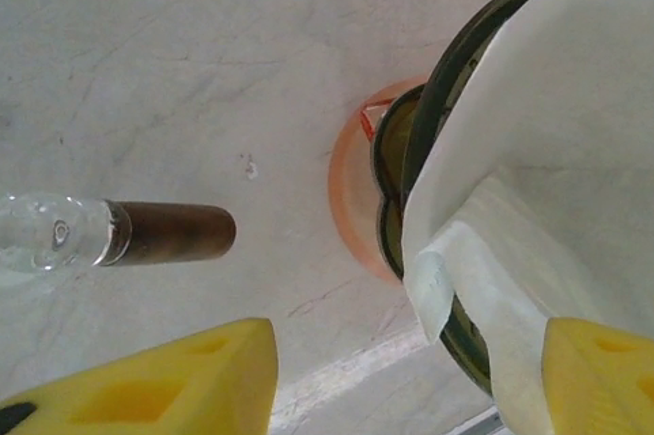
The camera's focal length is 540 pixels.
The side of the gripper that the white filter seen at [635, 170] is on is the right.
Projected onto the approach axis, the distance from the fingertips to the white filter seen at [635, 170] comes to 5.7 cm.
